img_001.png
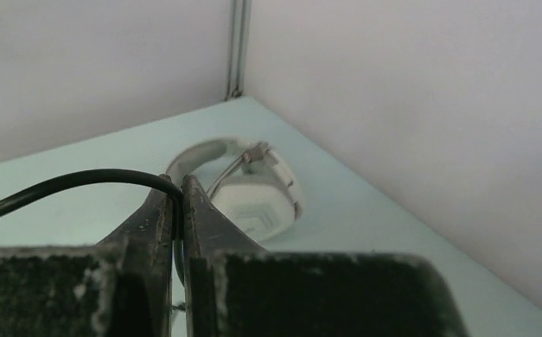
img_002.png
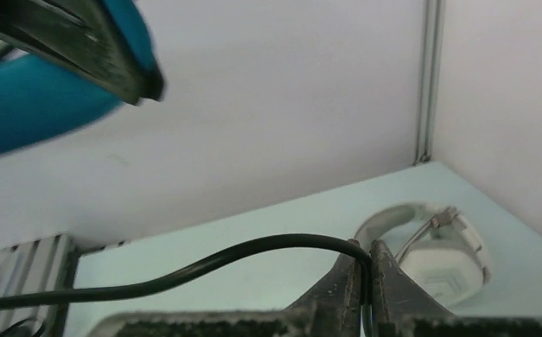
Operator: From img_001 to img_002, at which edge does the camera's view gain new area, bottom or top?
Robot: top
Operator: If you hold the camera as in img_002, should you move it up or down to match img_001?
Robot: down
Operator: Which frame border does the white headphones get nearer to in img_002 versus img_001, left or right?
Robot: right
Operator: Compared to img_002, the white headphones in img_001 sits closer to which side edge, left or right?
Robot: left
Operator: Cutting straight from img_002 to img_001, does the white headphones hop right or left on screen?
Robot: left
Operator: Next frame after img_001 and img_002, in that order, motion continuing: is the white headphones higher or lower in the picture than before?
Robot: lower
